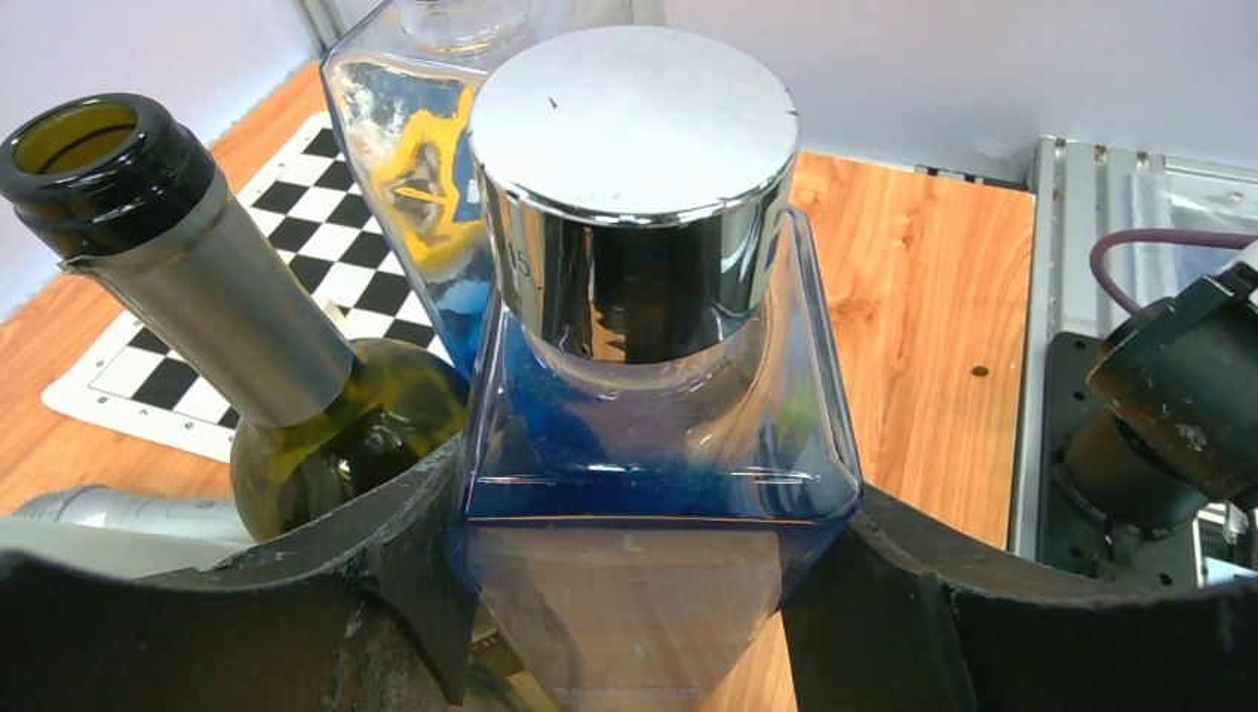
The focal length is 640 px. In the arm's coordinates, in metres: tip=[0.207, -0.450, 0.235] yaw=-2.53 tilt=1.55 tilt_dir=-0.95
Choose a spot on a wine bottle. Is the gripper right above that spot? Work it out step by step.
Wine bottle: at (352, 407)
Spot straight below the gripper: (634, 437)
Offset right in the image ≈ -0.068 m
Offset up in the image ≈ 0.009 m
Image right, in the arm's axes = (cos(yaw), sin(yaw)) = (cos(-2.53), sin(-2.53)) = (-0.819, -0.574)
Image up, in the arm's axes = (-sin(yaw), cos(yaw)) = (0.574, -0.819)
Move = offset right · image right + offset up · image up = -0.068 · (-0.819, -0.574) + 0.009 · (0.574, -0.819) = (0.061, 0.032) m
Goal = tip + move = (0.207, -0.450) + (0.061, 0.032) = (0.268, -0.418) m
Length of the move = √(0.061² + 0.032²) = 0.069 m
Lined up (within 0.02 m)? 0.069 ≥ 0.02, so no
